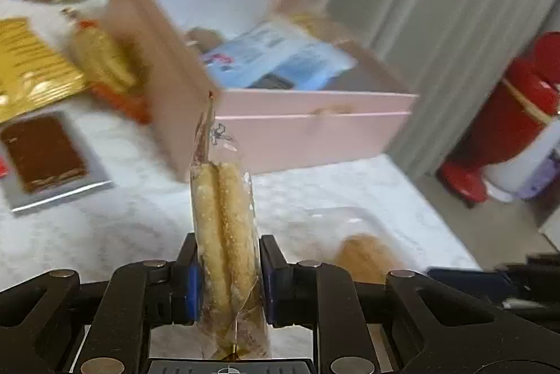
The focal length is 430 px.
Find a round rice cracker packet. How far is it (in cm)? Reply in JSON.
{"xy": [223, 222], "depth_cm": 12.5}
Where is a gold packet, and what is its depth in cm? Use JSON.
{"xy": [11, 68], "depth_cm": 24.6}
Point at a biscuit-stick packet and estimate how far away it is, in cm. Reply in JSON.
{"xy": [107, 63], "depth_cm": 27.3}
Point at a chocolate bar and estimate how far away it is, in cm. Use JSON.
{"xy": [45, 154], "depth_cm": 22.9}
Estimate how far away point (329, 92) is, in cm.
26.3
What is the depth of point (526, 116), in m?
1.143
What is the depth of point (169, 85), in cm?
26.3
